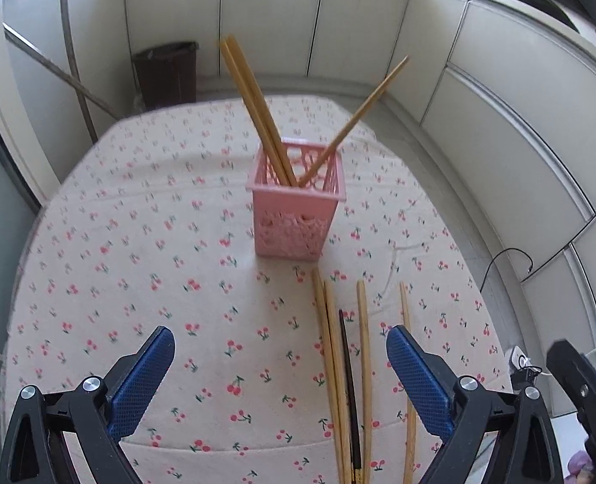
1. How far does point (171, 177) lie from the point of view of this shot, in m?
Close to 0.322 metres.
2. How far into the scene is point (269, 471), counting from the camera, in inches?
I'd say 6.1 inches.
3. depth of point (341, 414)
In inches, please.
Roughly 7.4 inches.
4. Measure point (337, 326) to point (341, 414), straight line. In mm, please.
Approximately 84 millimetres.
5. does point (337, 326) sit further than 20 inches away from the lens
no
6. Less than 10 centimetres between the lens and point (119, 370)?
yes
